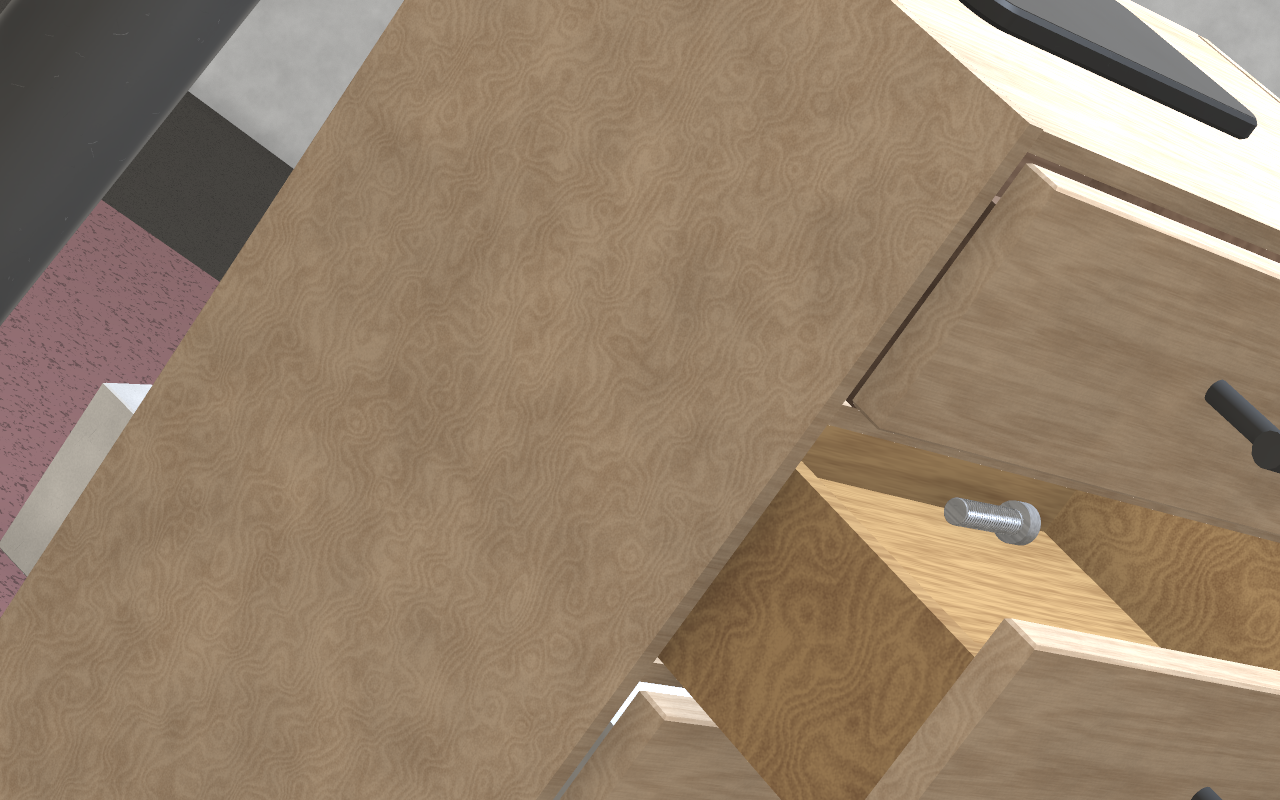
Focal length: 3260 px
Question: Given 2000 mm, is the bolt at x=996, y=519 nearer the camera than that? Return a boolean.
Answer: true

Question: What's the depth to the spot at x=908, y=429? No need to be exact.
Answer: about 848 mm

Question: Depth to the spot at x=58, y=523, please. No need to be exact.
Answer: about 1317 mm

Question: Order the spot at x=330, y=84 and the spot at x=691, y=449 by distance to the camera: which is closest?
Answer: the spot at x=691, y=449

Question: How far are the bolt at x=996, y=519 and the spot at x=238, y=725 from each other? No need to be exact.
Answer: about 310 mm

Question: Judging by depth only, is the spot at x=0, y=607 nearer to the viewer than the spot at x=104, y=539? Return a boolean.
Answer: false

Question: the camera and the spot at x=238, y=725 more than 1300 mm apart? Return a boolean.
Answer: false

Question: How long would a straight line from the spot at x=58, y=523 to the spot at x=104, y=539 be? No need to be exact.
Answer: about 324 mm

